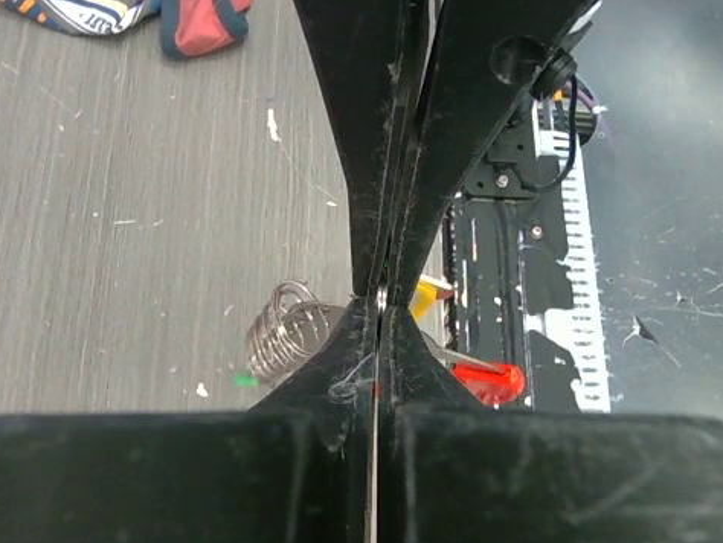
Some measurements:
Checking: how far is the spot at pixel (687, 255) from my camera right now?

About 53.1 cm from the camera.

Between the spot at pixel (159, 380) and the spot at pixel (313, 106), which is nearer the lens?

That's the spot at pixel (159, 380).

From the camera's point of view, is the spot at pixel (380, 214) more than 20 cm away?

no

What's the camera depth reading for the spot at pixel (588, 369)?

The spot at pixel (588, 369) sits about 49.5 cm away.

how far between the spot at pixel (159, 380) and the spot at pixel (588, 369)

~34.4 cm

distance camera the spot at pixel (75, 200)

Roughly 49.7 cm.

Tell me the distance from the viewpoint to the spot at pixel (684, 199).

Depth: 54.6 cm.

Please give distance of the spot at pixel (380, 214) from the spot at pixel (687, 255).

Around 49.9 cm.

